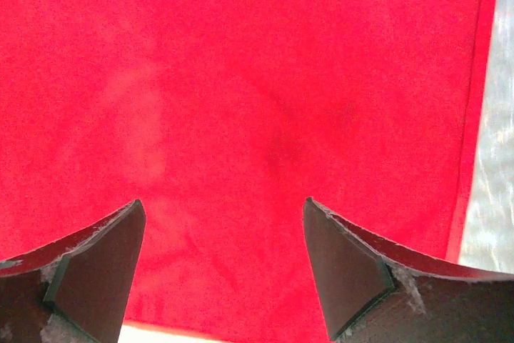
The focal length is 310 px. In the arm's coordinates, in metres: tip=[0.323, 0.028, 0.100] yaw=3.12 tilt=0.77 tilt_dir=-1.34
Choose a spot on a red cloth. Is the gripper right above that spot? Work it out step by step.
Red cloth: at (215, 108)
Going straight down, the gripper lands at: (252, 177)
Offset right in the image ≈ -0.028 m
Offset up in the image ≈ 0.051 m
Image right, in the arm's axes = (cos(yaw), sin(yaw)) = (cos(3.12), sin(3.12)) = (-1.000, 0.022)
Image up, in the arm's axes = (-sin(yaw), cos(yaw)) = (-0.022, -1.000)
Move = offset right * image right + offset up * image up = -0.028 * (-1.000, 0.022) + 0.051 * (-0.022, -1.000) = (0.027, -0.052) m
Target = tip + move = (0.323, 0.028) + (0.027, -0.052) = (0.350, -0.024) m
Distance to move = sqrt(0.027^2 + (-0.052)^2) = 0.059 m
Lined up (within 0.02 m)? 0.059 >= 0.02, so no
